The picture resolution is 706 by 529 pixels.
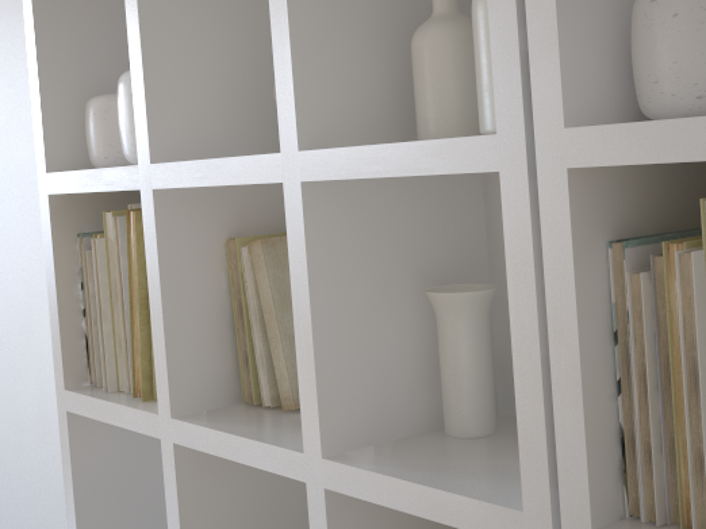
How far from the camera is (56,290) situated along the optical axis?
2206 millimetres

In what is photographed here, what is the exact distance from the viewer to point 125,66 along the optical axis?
2.28 metres

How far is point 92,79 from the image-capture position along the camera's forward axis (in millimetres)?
2241

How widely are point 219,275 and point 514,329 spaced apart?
0.77 meters

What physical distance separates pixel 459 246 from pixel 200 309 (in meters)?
0.45

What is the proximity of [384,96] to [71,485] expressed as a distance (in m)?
1.05

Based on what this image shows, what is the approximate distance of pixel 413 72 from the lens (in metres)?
1.60

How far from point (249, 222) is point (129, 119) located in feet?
0.89

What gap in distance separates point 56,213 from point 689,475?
4.43ft

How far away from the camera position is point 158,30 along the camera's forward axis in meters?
1.88

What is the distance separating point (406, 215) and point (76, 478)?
0.94m

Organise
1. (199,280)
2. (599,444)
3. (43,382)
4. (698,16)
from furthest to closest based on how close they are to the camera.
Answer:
(43,382), (199,280), (599,444), (698,16)

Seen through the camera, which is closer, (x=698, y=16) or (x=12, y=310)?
(x=698, y=16)

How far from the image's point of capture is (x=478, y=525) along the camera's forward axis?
1386 millimetres

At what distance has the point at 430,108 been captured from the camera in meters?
1.57

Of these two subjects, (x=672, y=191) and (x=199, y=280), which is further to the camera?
(x=199, y=280)

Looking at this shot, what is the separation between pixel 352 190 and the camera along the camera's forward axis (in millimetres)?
1627

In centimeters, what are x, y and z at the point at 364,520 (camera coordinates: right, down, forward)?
(1, 35, 165)

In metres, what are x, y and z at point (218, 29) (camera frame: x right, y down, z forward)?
(-0.22, -0.39, 1.95)

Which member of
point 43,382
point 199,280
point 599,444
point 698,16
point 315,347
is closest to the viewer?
point 698,16

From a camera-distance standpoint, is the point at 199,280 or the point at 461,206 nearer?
the point at 461,206

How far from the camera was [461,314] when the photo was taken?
1640 mm

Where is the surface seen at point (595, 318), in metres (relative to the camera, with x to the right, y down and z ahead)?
(0.25, 0.05, 1.25)
